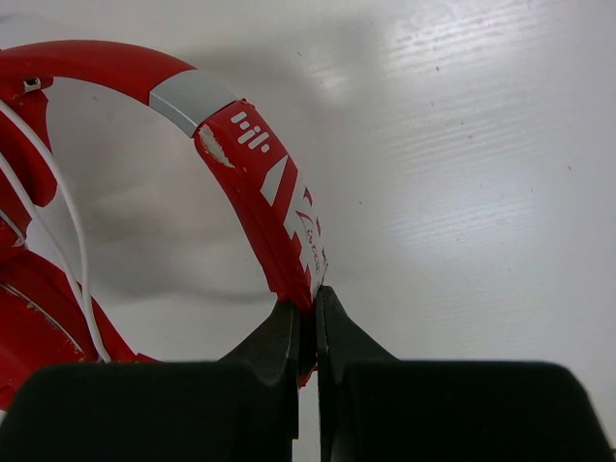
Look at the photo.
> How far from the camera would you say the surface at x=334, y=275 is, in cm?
roughly 26.4 centimetres
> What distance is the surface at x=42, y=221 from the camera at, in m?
roughly 0.255 metres
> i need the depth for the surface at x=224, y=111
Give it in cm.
roughly 10.2 centimetres
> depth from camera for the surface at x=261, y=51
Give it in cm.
roughly 20.9 centimetres
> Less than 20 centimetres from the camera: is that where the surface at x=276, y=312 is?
yes
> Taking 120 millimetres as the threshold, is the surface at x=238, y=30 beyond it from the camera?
yes
